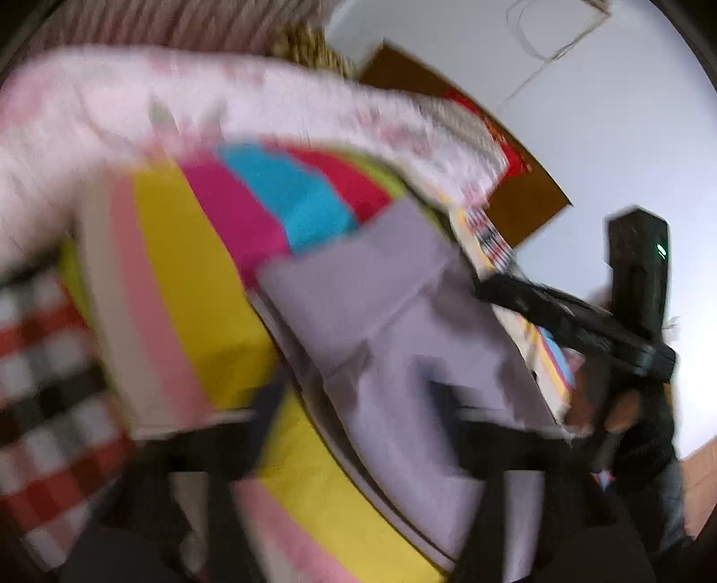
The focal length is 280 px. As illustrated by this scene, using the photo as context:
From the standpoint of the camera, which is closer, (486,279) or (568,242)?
(486,279)

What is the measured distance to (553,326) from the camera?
137 millimetres

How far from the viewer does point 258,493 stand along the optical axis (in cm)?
9.7

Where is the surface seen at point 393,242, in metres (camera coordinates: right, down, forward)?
(0.023, -0.035, 0.178)

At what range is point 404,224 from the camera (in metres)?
0.190

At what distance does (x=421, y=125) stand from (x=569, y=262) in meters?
1.107

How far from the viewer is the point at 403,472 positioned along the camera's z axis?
11.3 centimetres

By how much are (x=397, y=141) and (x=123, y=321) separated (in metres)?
1.044

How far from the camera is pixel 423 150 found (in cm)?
94.0

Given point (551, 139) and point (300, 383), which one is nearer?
point (300, 383)

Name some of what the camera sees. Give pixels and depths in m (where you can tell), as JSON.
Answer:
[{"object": "lilac knit pants", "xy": [394, 332], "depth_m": 0.148}, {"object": "checked sheet", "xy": [40, 403]}, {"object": "brown headboard", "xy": [515, 197], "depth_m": 1.269}]

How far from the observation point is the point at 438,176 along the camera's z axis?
2.818 feet

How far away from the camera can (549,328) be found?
14.0cm

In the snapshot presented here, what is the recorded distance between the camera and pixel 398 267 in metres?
0.169

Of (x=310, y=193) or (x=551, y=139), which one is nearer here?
(x=310, y=193)

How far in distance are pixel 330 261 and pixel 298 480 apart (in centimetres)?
11.4

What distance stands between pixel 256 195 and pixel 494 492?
0.683 feet

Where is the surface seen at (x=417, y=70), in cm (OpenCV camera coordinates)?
(35.8, -133.9, 121.9)
